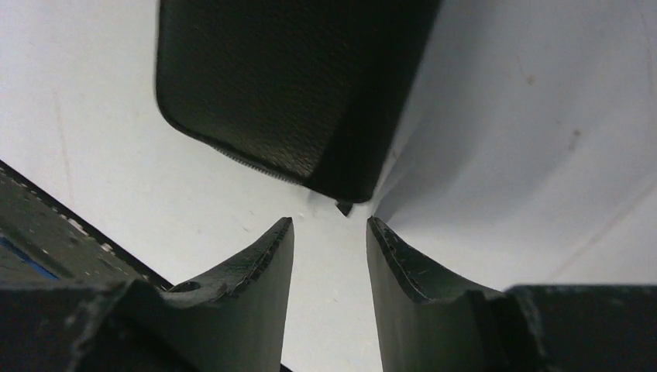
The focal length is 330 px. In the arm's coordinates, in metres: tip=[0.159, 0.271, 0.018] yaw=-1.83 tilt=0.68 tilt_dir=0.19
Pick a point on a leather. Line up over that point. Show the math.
Leather: at (283, 75)
Spot straight below the gripper: (335, 219)
Offset right in the picture ≈ -0.013 m
Offset up in the picture ≈ 0.064 m
Picture right, in the arm's axes = (cos(yaw), sin(yaw)) = (cos(-1.83), sin(-1.83)) = (-0.256, -0.967)
Picture up, in the arm's axes = (-sin(yaw), cos(yaw)) = (0.967, -0.256)
Move = offset right * picture right + offset up * picture up = -0.013 * (-0.256, -0.967) + 0.064 * (0.967, -0.256) = (0.065, -0.004) m
Target = tip + move = (0.159, 0.271) + (0.065, -0.004) = (0.224, 0.267) m
Distance to move = sqrt(0.065^2 + (-0.004)^2) = 0.065 m
Lined up before moving (within 0.02 m)? 0.065 >= 0.02, so no
